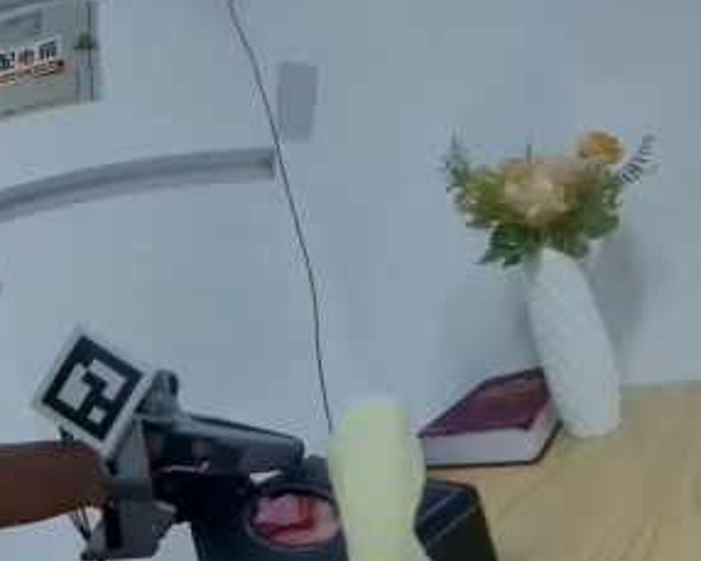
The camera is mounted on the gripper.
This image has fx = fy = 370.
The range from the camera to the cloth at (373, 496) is 8.9 centimeters.
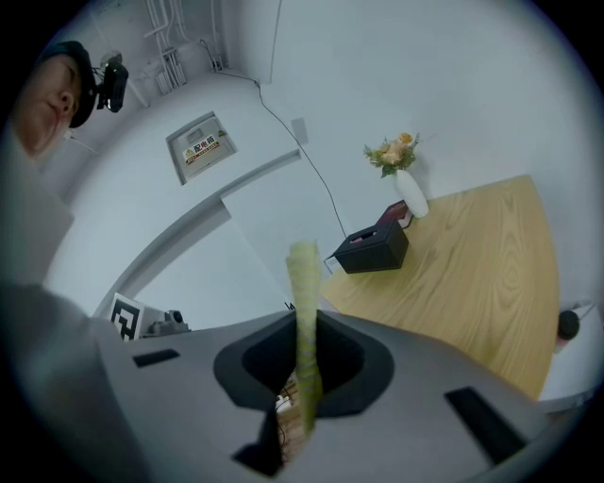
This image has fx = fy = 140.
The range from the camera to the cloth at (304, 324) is 9.0 centimeters.
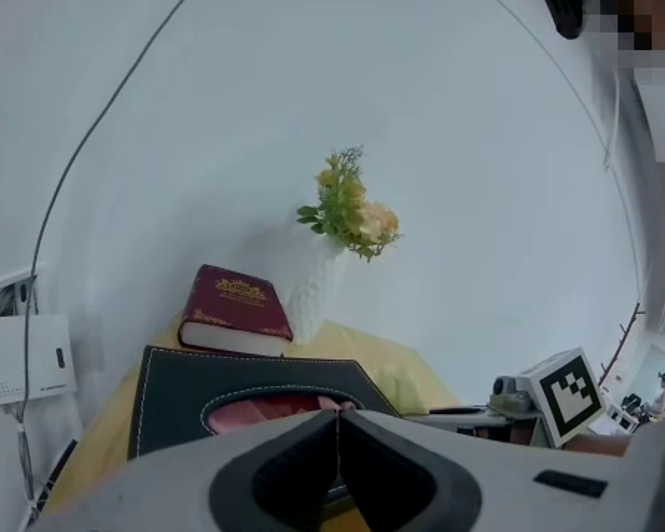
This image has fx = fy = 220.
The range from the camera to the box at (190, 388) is 11.1 centimeters.
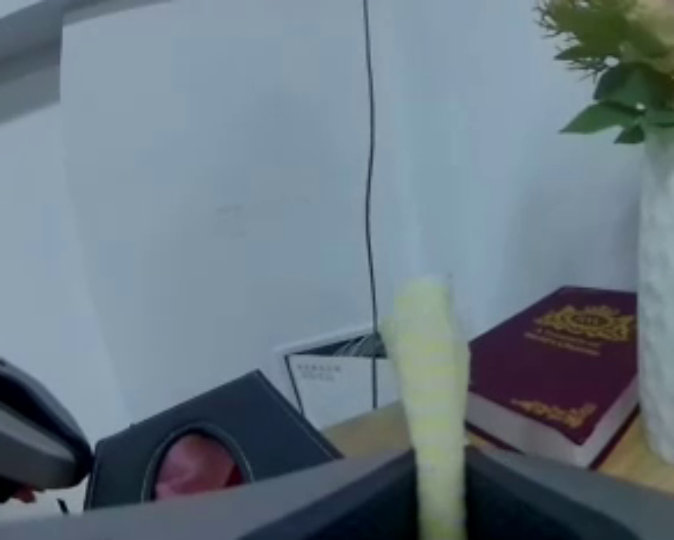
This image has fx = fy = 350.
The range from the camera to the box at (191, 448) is 18.6 centimeters.
